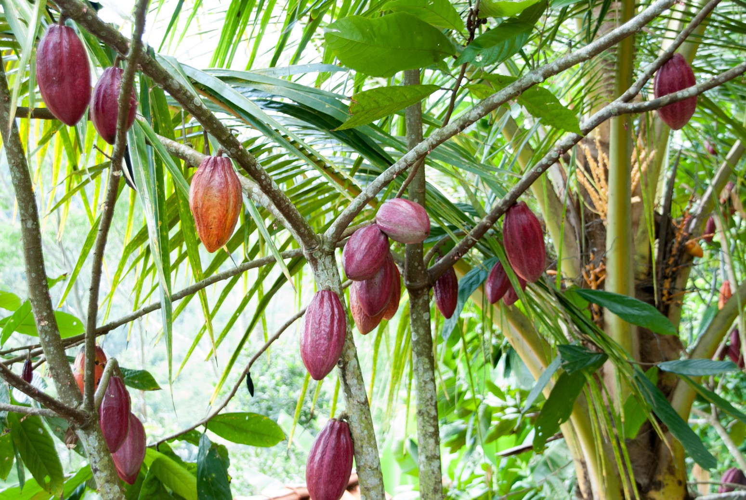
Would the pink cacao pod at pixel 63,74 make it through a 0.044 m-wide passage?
no
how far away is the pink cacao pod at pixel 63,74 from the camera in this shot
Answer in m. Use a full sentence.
Relative to the camera, the pink cacao pod at pixel 63,74 sits at a depth of 1.54 m.
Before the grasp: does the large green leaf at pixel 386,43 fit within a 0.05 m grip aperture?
no
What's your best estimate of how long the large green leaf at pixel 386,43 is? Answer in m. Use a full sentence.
The estimate for the length of the large green leaf at pixel 386,43 is 0.23 m.
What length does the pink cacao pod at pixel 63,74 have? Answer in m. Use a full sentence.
In real life, the pink cacao pod at pixel 63,74 is about 0.18 m long.
